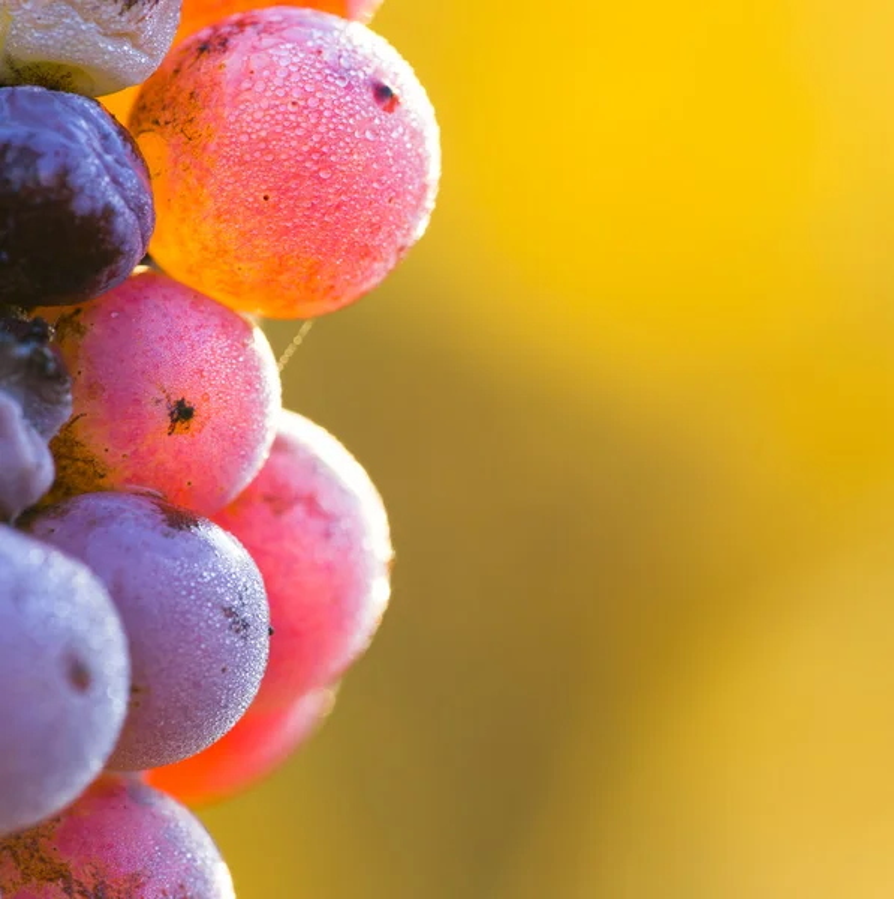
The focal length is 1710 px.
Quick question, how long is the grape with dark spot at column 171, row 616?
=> about 1 cm
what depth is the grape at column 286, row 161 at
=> about 8 cm
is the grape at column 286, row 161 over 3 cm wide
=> no
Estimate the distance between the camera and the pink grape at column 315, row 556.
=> about 9 cm
